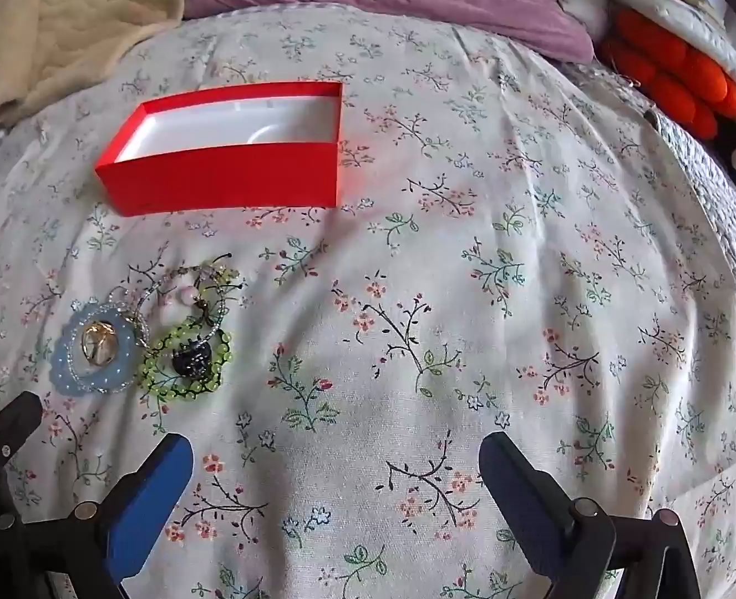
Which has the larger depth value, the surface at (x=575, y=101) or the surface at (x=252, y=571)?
The surface at (x=575, y=101)

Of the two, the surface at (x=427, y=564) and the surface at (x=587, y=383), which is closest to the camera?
The surface at (x=427, y=564)

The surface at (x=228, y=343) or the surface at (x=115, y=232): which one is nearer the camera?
The surface at (x=228, y=343)

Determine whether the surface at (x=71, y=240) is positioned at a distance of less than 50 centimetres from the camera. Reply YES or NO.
YES

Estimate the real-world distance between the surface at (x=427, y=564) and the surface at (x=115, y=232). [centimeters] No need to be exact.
31 centimetres

